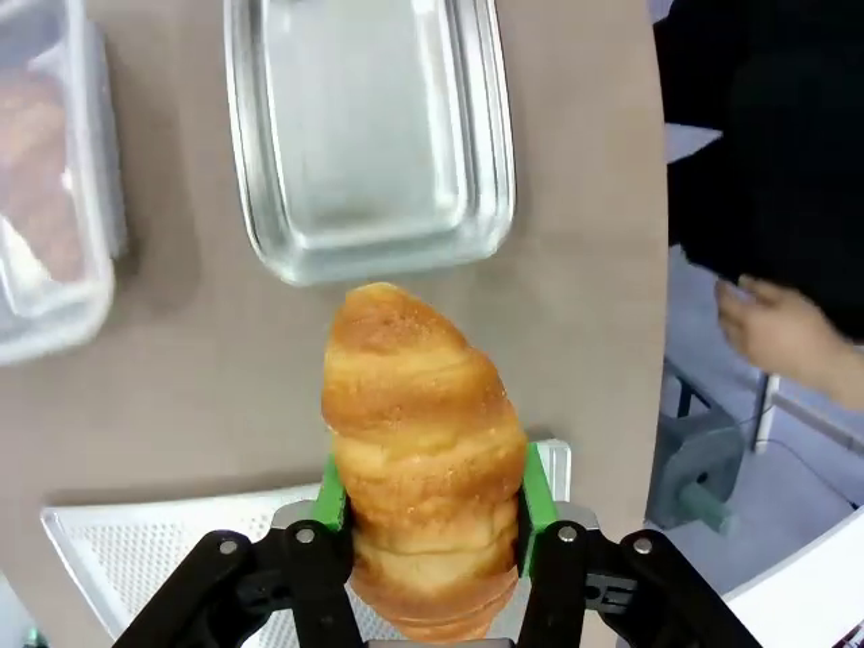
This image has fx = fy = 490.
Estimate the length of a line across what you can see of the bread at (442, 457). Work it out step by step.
Actual span ~ 4.6 cm
Endpoints: (340, 476), (525, 443)
Apparent span = sqrt((525 - 340)**2 + (476 - 443)**2) = 188 px
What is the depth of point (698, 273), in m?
1.335
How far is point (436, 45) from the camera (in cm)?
24.5
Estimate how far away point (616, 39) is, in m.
0.264
